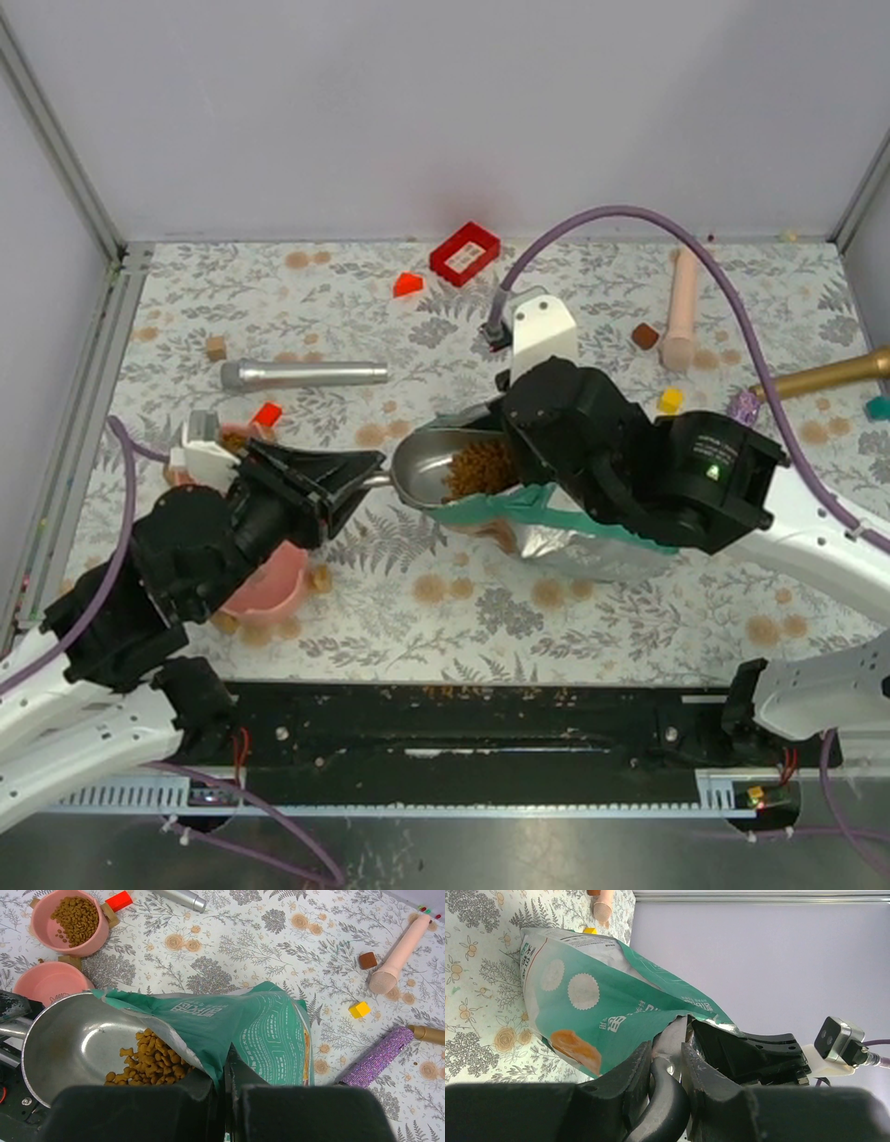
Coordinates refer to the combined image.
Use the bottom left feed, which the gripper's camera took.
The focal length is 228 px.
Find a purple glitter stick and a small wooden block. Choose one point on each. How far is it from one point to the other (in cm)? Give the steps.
Purple glitter stick: pixel (377, 1057), depth ≈ 44.1 cm
Small wooden block: pixel (70, 961), depth ≈ 42.5 cm
Gap in the image plane ≈ 62.1 cm
Depth gap = 44.1 − 42.5 = 1.6 cm
Total distance = √(gap in the image plane² + depth gap²) = √(62.1² + 1.6²) = 62.1 cm
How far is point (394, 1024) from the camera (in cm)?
49.5
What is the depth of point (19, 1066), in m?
0.418
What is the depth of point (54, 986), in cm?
42.5
